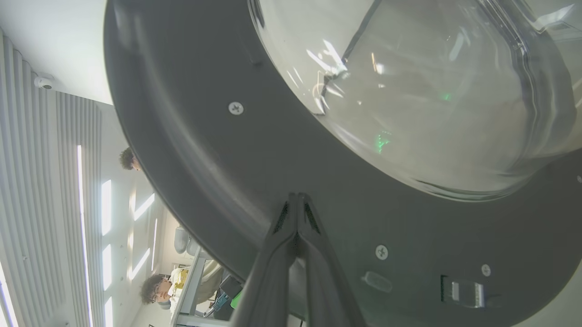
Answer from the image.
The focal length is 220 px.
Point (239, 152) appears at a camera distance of 0.126 m.
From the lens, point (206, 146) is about 0.120 m away.
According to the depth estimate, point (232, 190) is 0.119 m from the camera.
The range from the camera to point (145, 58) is 0.128 m.
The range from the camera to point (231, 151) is 0.124 m.
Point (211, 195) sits 0.119 m from the camera.
